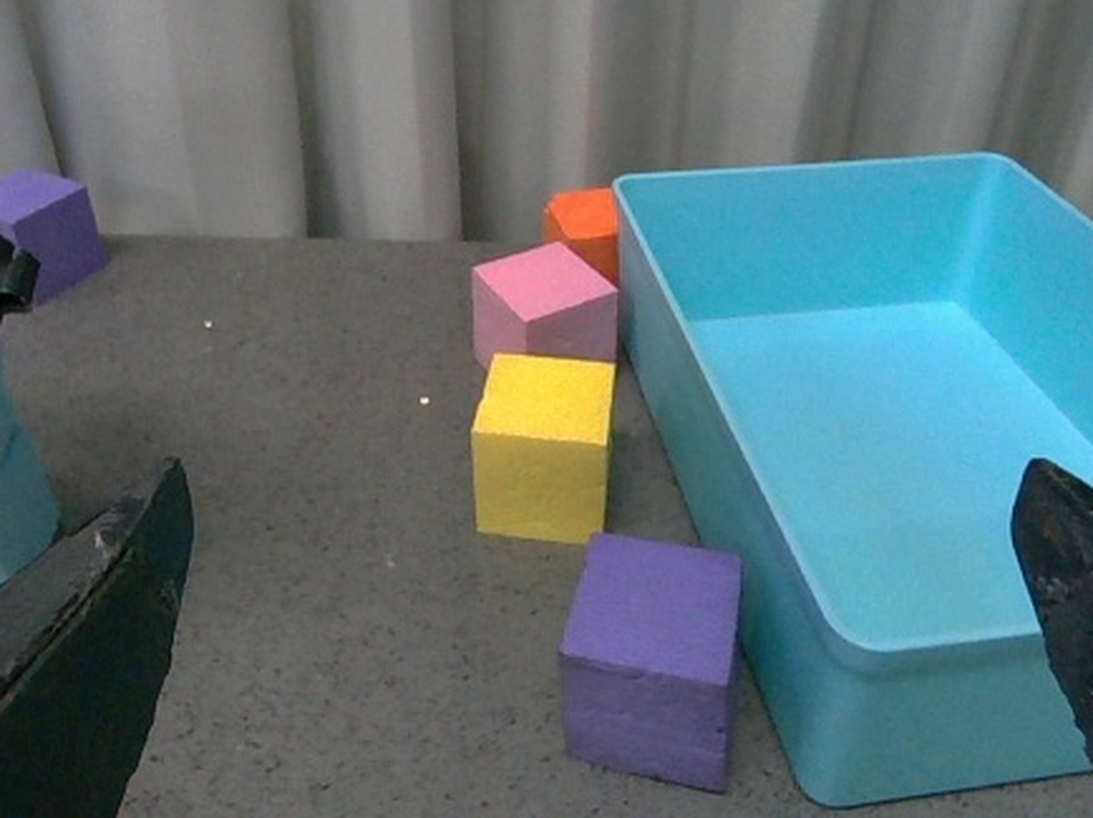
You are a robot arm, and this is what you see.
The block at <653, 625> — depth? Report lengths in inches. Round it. 14 inches
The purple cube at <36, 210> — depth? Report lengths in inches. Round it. 25 inches
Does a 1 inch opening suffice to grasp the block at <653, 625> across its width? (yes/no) No
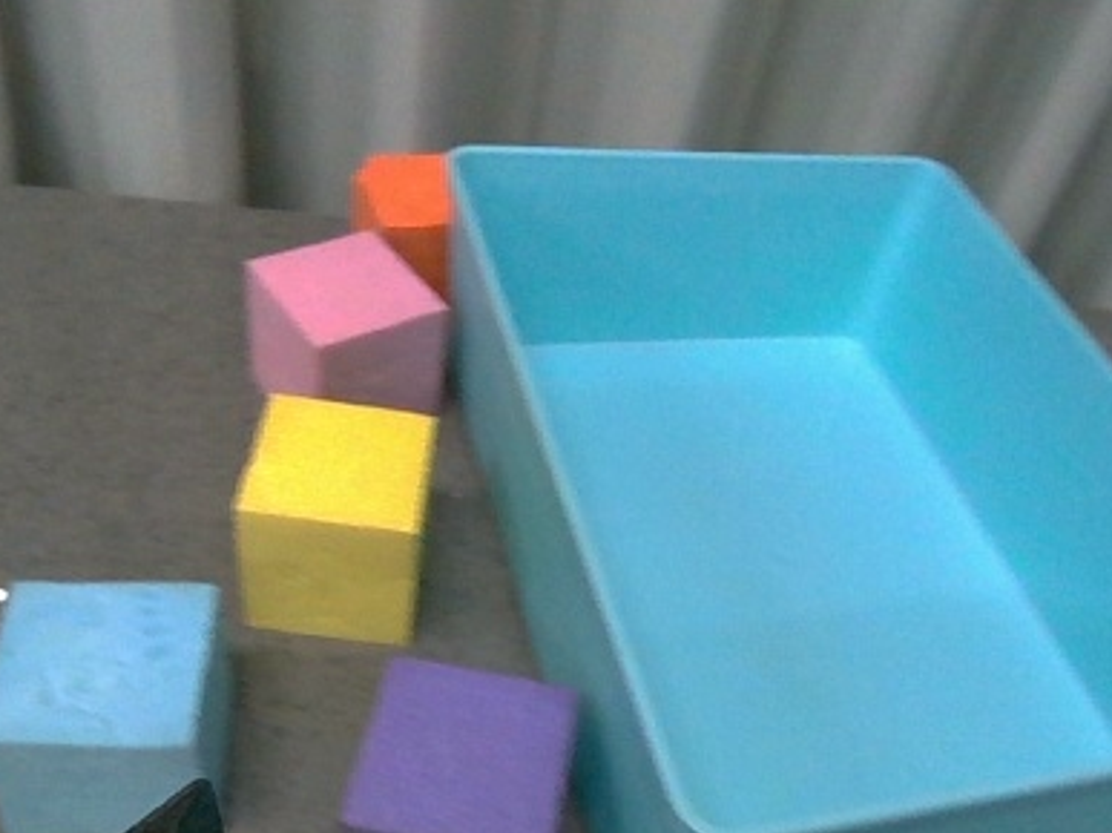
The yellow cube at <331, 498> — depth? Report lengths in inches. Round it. 15 inches
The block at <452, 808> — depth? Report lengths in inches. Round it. 12 inches
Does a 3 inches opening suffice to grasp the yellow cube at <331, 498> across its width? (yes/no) Yes
